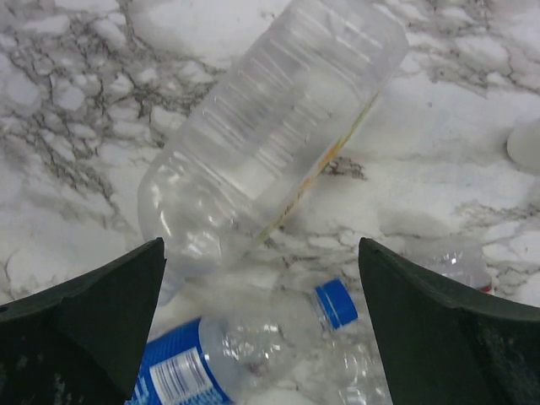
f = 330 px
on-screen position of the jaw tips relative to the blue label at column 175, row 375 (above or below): above
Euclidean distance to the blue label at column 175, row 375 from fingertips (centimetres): 11
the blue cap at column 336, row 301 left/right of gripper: right
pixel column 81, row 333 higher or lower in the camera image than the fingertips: lower
